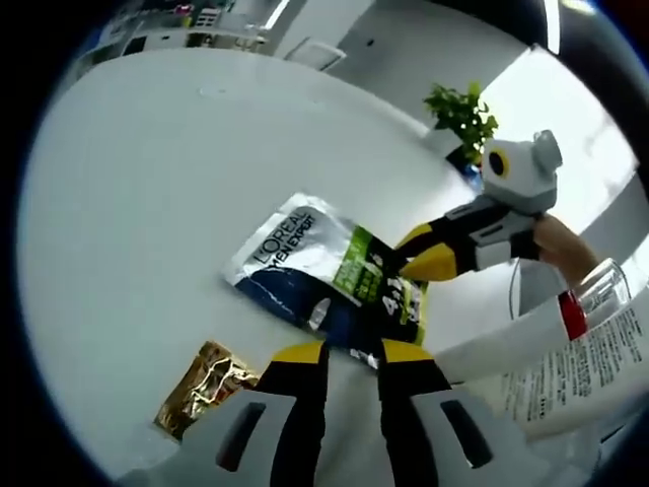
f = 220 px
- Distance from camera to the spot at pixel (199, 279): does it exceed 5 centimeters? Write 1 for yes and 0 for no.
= 1
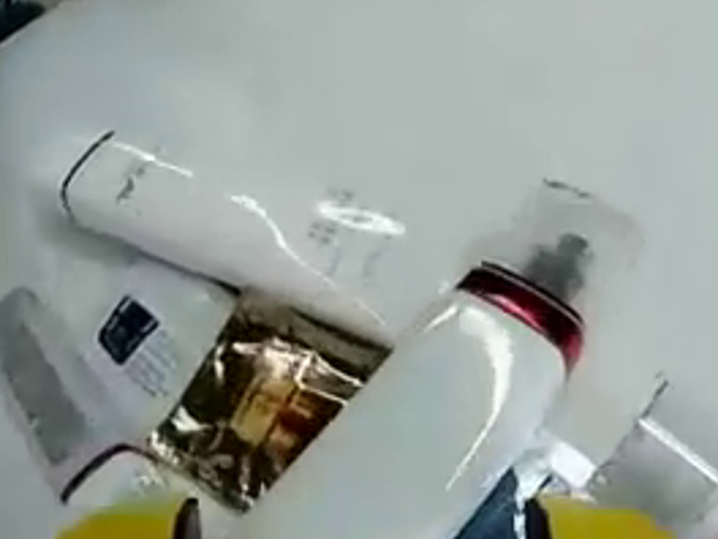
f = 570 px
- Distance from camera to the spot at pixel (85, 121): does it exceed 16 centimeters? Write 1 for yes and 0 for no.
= 1
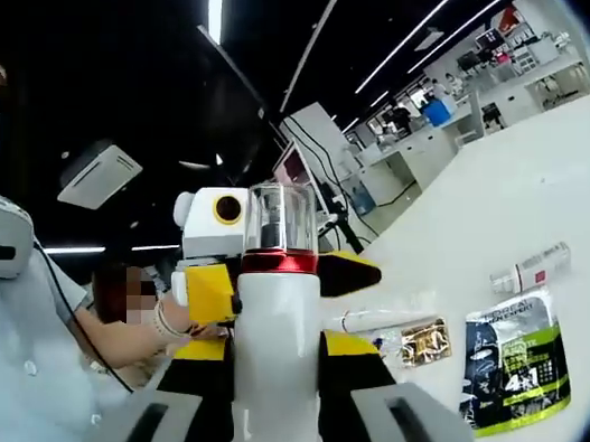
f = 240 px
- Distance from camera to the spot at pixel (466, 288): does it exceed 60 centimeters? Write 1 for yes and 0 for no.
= 0
